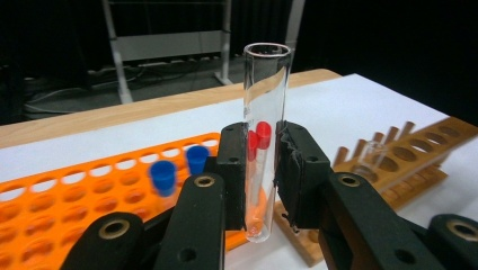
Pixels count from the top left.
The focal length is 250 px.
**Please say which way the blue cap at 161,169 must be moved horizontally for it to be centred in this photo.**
right

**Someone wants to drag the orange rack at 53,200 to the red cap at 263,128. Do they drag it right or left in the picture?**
right

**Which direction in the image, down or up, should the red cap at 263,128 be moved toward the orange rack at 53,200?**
down

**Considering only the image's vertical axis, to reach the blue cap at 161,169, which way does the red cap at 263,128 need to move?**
down

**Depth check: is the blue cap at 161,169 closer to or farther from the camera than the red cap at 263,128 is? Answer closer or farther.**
farther

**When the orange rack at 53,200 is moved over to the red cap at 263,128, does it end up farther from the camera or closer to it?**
closer

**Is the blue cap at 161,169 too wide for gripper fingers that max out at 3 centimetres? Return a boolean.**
false

